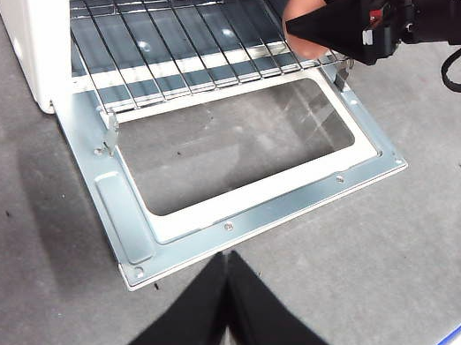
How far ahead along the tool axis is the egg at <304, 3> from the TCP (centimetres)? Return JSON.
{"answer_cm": 27.7}
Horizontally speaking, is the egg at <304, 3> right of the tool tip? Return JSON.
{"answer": true}
